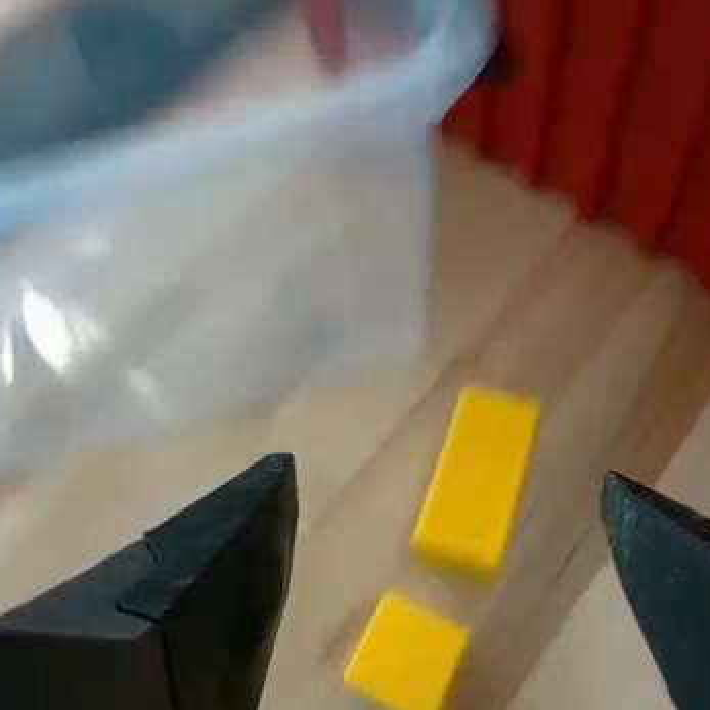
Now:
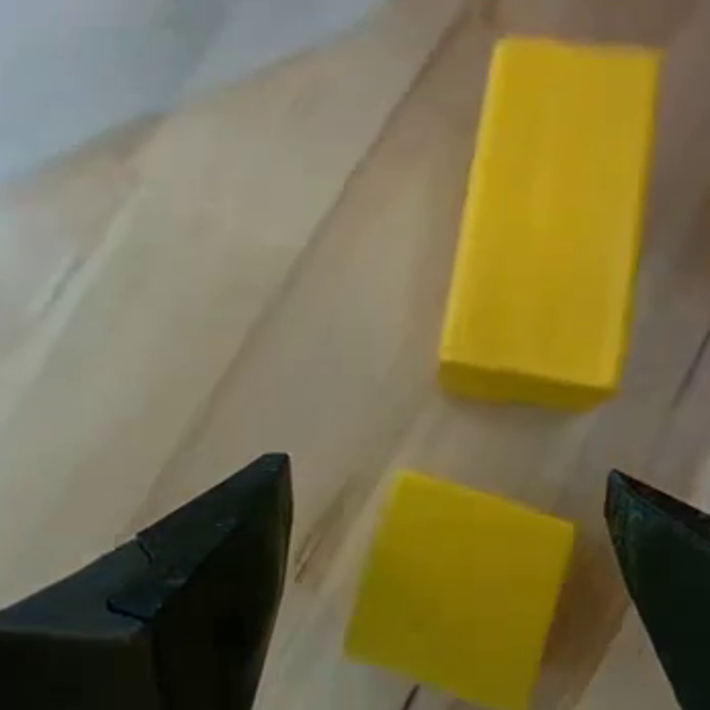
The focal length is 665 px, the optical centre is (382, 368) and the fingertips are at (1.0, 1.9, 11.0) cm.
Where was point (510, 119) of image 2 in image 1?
[463, 429]
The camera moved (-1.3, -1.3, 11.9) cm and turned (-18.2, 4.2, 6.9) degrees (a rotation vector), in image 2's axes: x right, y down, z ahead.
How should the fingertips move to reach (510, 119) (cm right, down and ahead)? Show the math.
Same point in image 1: (463, 429)
Lens distortion: small
Without the rotation = (463, 429) rotated by (18.2, -4.2, -6.9) degrees = (409, 208)
Disparity in x = 409 - 510 = -101 px
Pixels from centre = 409 - 382 = 27 px
Depth = (focal length · move right - pixels from centre · move ahead) / disparity = (665 · (-1.3) - 27 · 11.9) / (-101) = (-864.5 - 321.3) / (-101) = -1185.8 / (-101) = 11.7 cm
Right of the camera = (x - centre x) · depth / focal length = (510 - 382) · 11.7 / 665 = 2.3 cm
Down from the camera = (y - centre y) · depth / focal length = (119 - 368) · 11.7 / 665 = -4.4 cm
Offset = (right, down, depth) - fingertips = (2.3, -4.4, 11.7) - (1.0, 1.9, 11.0) = (1.3, -6.3, 0.7) cm
If I closed now, would that point be between the fingertips? no
